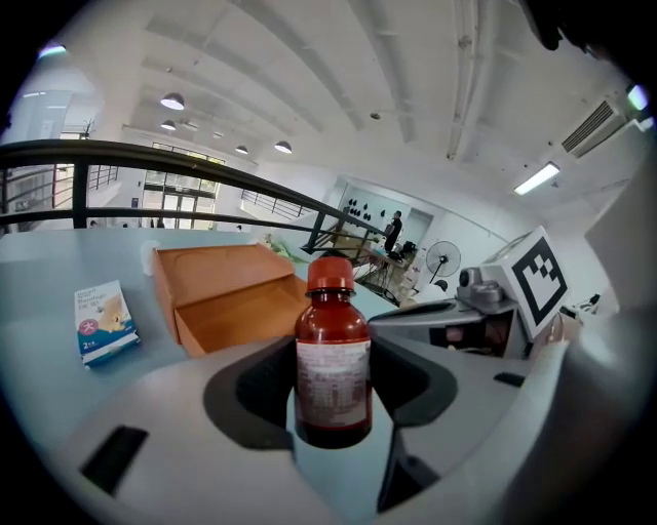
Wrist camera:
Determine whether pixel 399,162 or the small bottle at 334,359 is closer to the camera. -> small bottle at 334,359
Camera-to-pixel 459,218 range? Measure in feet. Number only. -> 9.6
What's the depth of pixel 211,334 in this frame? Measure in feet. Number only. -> 0.6
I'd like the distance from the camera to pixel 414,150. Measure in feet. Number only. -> 10.3
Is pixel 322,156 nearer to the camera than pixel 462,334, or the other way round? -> pixel 462,334
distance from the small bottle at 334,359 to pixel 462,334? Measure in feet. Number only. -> 0.3
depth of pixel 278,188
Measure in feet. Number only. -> 2.6
